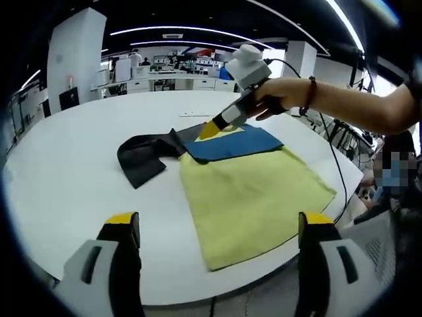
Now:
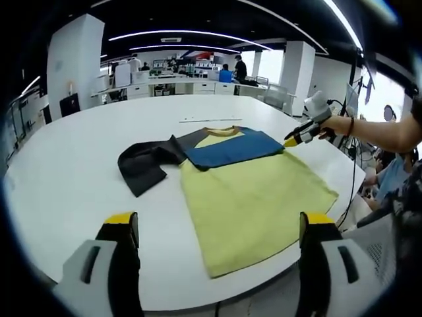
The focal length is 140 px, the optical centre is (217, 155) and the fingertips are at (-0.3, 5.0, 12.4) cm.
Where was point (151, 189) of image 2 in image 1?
[150, 181]
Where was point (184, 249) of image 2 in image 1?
[183, 241]
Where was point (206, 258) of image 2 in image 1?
[204, 251]
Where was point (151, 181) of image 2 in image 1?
[150, 173]
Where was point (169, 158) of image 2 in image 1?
[169, 150]
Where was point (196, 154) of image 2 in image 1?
[195, 147]
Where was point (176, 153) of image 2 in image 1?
[176, 146]
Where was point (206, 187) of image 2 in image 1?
[206, 180]
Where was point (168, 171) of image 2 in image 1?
[167, 163]
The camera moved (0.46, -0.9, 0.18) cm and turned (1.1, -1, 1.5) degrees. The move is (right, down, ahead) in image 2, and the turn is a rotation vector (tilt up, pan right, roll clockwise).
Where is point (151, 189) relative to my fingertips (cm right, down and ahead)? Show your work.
Same point in image 1: (150, 181)
Lens distortion: small
Without the rotation = (150, 181) rotated by (-1.1, 1, -1.5) degrees = (153, 185)
Parallax in y = 185 − 189 = -4 px, too small to triangulate
Depth ≈ 26.3 cm
Right of the camera ≈ -13.8 cm
Down from the camera ≈ 7.2 cm
From the fingertips = (right, down, depth) − fingertips = (-13.8, 7.2, 26.3) − (-0.3, 5.0, 12.4) = (-13.5, 2.2, 13.9) cm
Between the fingers? no
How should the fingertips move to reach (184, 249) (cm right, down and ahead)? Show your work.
Same point in image 1: (183, 241)
Lens distortion: too large to triangulate
Depth ≈ 17.5 cm
Right of the camera ≈ -5.0 cm
Down from the camera ≈ 14.4 cm
From the fingertips = (right, down, depth) − fingertips = (-5.0, 14.4, 17.5) − (-0.3, 5.0, 12.4) = (-4.7, 9.4, 5.1) cm
Between the fingers? no
